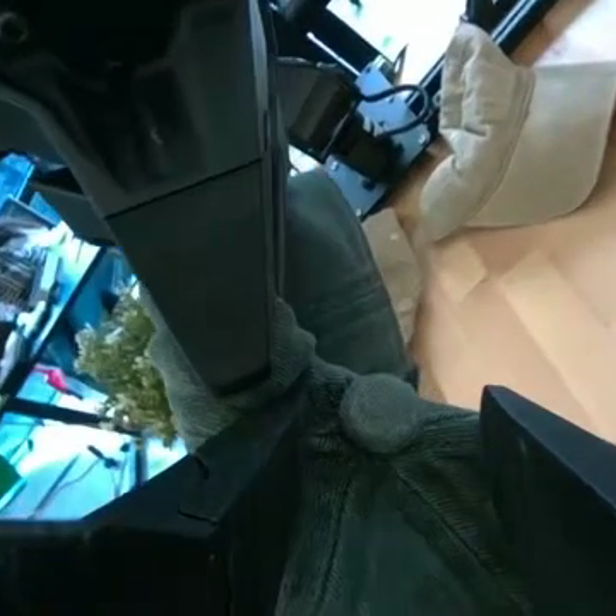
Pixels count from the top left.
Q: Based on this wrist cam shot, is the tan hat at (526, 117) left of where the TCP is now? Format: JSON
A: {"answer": false}
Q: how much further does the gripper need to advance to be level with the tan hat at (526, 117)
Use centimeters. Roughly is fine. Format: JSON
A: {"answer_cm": 40}
